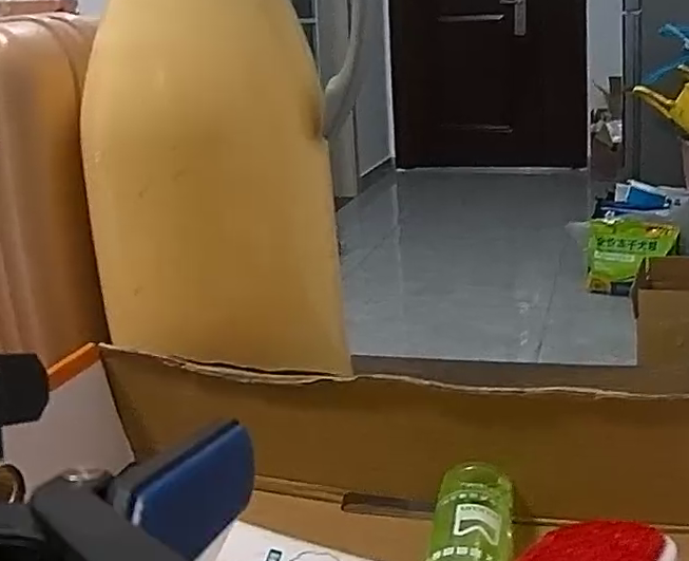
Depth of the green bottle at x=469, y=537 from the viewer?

Maybe 0.279 m.

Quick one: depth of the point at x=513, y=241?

3.403 m, roughly.

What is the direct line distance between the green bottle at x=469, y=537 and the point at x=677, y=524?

The distance is about 0.098 m.

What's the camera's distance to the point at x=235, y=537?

Its depth is about 0.251 m.

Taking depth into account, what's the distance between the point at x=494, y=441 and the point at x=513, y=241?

I'd say 3.164 m.

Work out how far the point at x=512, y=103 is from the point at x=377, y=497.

I get 4.268 m.

